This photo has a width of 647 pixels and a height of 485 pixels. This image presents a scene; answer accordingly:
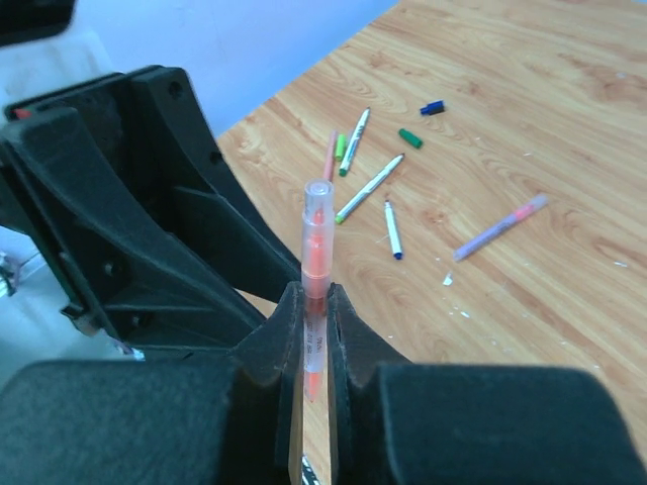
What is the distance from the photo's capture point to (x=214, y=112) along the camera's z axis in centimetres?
73.9

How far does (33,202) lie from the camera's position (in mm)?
138

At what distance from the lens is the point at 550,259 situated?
0.40 metres

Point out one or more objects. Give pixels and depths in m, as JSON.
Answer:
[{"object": "dark blue cap", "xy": [433, 108], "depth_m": 0.549}, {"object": "orange pen", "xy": [315, 253], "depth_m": 0.119}, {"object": "green cap", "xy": [409, 137], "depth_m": 0.539}]

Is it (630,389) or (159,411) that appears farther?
(630,389)

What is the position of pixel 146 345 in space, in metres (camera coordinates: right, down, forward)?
(-0.075, 0.045, 0.168)

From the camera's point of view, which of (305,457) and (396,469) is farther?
(305,457)

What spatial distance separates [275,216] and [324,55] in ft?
1.37

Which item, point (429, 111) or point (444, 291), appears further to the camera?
point (429, 111)

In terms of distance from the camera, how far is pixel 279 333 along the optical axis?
0.314 feet

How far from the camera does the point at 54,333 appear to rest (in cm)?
58.5

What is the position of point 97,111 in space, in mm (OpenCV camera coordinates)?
(-83, -48, 145)

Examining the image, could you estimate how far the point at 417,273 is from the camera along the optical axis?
0.44 meters

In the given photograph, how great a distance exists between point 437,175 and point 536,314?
0.21 m

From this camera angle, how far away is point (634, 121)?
0.45 meters

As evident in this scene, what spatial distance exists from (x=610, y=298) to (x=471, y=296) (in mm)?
121

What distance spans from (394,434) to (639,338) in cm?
41.5

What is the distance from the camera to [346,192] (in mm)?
536
